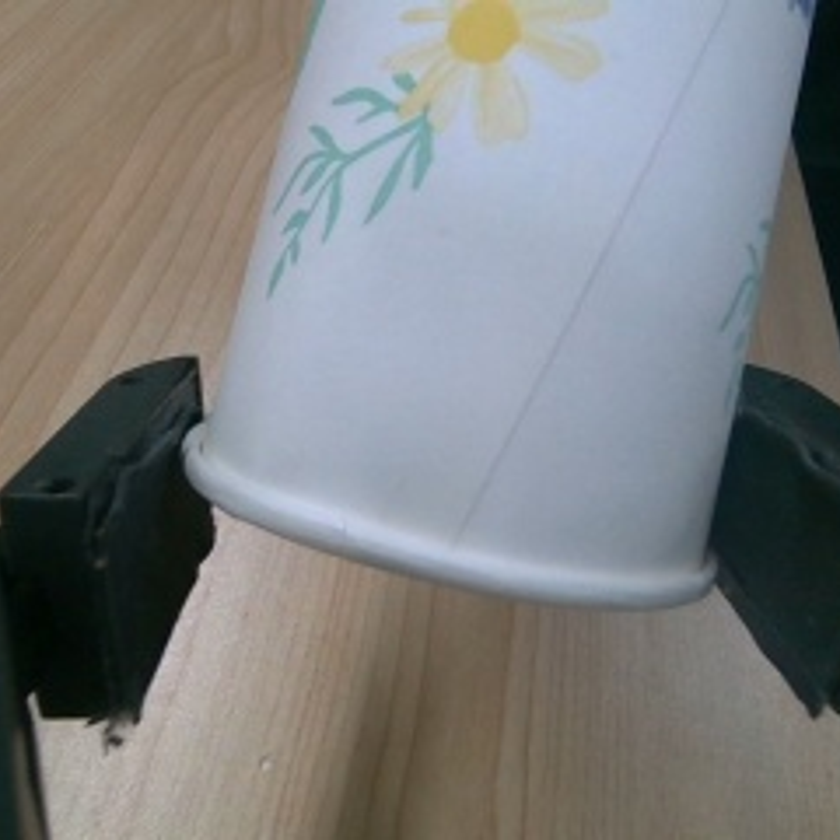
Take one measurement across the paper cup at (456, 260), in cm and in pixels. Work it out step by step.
Real span: about 4.8 cm
Endpoints: (262, 226), (751, 313)
Span in the image = sqrt((751 - 262)^2 + (313 - 226)^2) = 497 px
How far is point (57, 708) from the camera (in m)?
0.074
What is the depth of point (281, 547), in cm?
17.5
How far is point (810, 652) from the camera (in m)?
0.076
